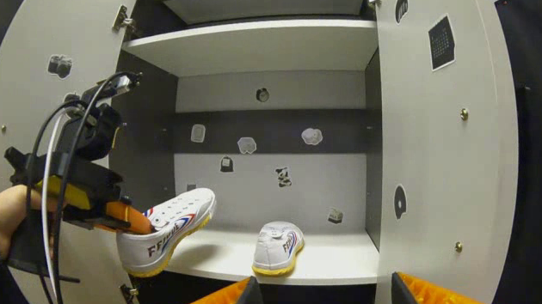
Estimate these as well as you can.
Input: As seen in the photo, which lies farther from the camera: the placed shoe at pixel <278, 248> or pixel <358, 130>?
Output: That's pixel <358, 130>.
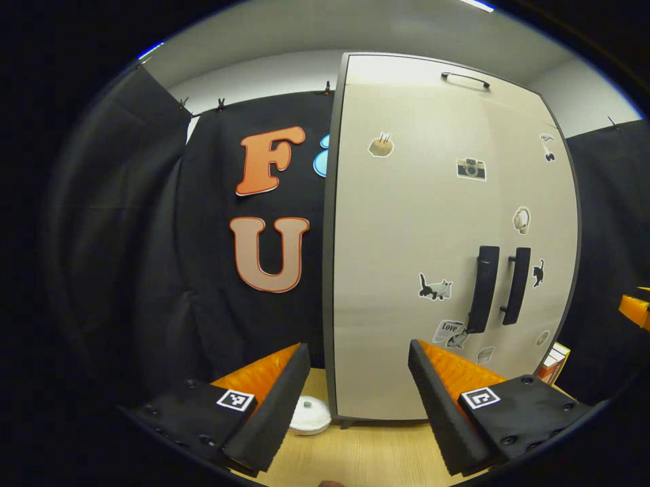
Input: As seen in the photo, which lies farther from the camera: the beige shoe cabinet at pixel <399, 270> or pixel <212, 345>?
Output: That's pixel <212, 345>.
